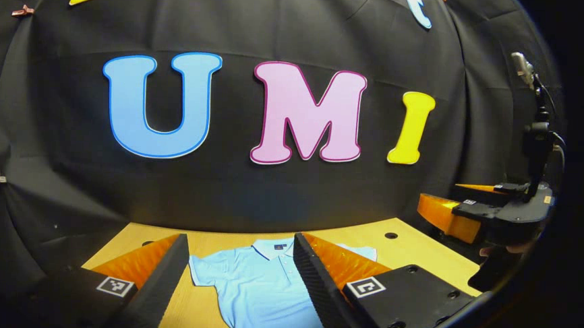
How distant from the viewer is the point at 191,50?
1.432 feet

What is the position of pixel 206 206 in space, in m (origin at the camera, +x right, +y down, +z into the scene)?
(-0.254, 0.154, 0.622)

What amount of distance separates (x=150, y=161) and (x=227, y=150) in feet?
0.72

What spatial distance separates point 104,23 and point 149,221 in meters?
0.75

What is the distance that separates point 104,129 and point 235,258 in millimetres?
559

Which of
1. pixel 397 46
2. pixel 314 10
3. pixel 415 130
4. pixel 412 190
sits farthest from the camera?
pixel 412 190

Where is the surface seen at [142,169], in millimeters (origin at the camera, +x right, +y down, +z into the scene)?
(-406, 28, 502)

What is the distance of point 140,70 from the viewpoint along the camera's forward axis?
40.4 centimetres

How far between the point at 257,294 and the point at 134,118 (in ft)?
1.91

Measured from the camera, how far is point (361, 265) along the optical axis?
10.4cm

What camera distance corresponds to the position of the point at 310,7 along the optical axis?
0.49m

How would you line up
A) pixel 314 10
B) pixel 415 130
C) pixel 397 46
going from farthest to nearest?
pixel 415 130 > pixel 397 46 > pixel 314 10

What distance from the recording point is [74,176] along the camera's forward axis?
16.57 inches

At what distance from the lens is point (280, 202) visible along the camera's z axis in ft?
2.21

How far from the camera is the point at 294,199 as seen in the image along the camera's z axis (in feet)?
2.23

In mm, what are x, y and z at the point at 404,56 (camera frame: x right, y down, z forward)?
(426, -404, 610)

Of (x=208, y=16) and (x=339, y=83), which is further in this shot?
(x=339, y=83)

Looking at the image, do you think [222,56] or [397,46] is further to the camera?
[397,46]

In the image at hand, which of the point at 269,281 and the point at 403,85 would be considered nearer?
the point at 269,281

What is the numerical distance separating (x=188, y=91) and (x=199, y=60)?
9.6 centimetres

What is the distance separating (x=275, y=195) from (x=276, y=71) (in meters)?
0.41

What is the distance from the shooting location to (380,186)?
2.515 ft

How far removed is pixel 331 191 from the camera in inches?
27.85
